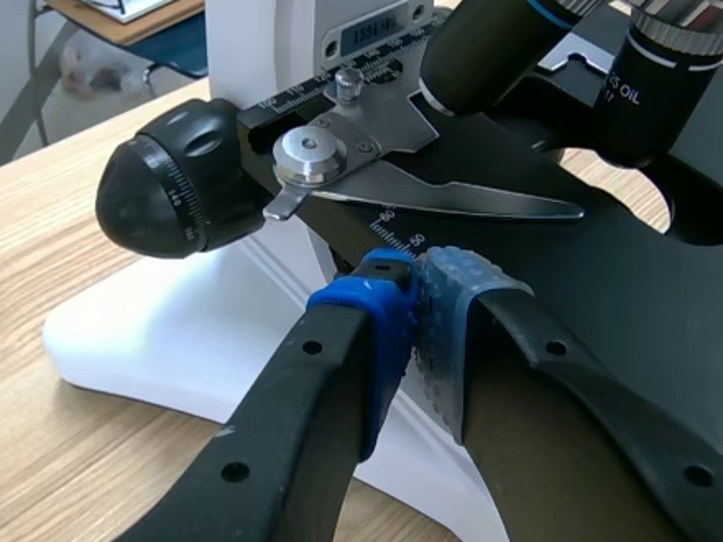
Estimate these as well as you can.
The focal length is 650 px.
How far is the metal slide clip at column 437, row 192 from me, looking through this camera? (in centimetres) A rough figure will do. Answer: I'd say 16 centimetres.
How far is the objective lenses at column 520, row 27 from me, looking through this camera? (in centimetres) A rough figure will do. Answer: I'd say 13 centimetres.
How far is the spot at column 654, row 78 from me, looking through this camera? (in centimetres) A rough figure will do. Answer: I'd say 14 centimetres.
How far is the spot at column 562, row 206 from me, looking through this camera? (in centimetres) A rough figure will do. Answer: I'd say 16 centimetres.
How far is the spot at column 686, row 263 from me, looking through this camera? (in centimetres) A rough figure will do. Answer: I'd say 15 centimetres.
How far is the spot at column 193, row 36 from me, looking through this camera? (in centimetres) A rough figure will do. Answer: I'd say 103 centimetres.
